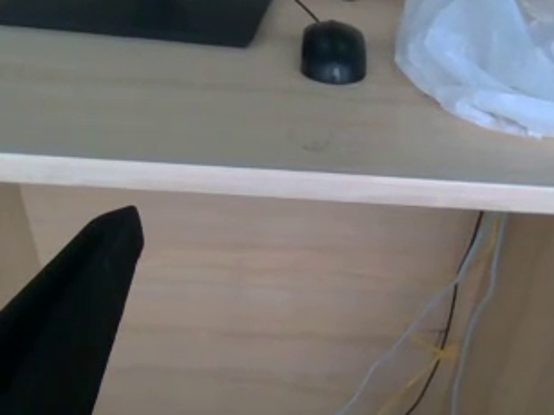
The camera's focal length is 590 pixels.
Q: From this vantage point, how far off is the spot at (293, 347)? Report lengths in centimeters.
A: 112.3cm
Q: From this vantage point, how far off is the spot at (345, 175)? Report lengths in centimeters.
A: 34.8cm
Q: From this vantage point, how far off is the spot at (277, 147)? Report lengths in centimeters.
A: 37.3cm
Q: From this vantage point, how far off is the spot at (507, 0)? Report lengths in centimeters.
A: 42.4cm
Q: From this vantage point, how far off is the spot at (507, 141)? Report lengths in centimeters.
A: 39.4cm
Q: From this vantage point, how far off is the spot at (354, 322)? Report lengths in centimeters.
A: 107.8cm
